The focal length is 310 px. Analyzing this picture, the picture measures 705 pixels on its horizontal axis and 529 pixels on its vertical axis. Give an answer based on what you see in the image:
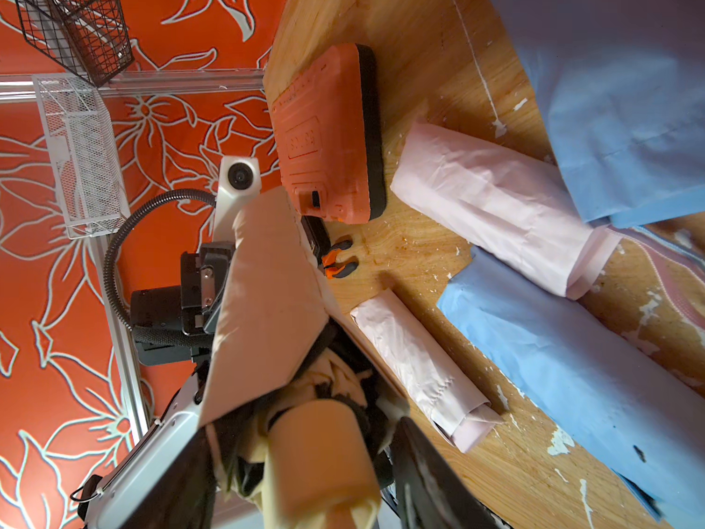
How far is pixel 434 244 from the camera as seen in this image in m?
0.350

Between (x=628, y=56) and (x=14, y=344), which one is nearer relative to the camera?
(x=628, y=56)

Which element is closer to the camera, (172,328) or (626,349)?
(626,349)

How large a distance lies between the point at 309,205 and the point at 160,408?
1.779 ft

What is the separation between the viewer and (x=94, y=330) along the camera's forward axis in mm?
593

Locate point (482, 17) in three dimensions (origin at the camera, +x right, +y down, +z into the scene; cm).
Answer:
(9.7, -17.6, 25.2)

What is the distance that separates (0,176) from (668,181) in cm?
92.3

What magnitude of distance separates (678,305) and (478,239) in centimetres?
10.3

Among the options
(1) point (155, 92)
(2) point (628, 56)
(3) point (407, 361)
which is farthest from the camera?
(1) point (155, 92)

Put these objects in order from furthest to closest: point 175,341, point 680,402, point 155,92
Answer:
point 155,92 > point 175,341 > point 680,402

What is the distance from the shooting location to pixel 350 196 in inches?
14.89

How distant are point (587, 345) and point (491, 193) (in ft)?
0.333

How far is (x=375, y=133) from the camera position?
383 mm

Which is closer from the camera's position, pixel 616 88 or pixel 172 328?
pixel 616 88

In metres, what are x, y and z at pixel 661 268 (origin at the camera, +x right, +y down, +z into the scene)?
(0.163, 0.002, 0.194)

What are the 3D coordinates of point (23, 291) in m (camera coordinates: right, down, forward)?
(-0.658, 0.052, 0.539)

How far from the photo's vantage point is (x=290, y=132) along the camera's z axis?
49.4cm

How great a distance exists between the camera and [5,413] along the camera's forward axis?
0.522 meters

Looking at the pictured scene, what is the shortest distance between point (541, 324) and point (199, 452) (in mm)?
211

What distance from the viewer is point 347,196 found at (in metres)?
0.382

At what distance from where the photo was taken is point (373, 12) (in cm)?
35.3

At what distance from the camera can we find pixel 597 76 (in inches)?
6.41

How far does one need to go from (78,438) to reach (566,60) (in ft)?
2.917
